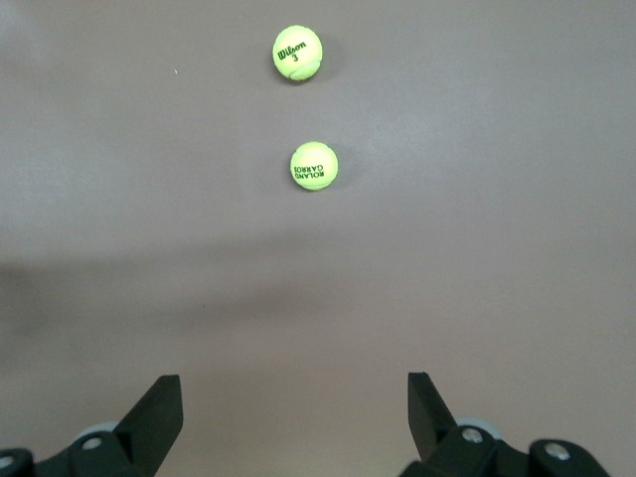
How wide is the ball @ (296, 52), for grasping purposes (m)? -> Approximately 0.067 meters.
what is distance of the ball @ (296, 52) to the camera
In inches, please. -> 19.9 inches.
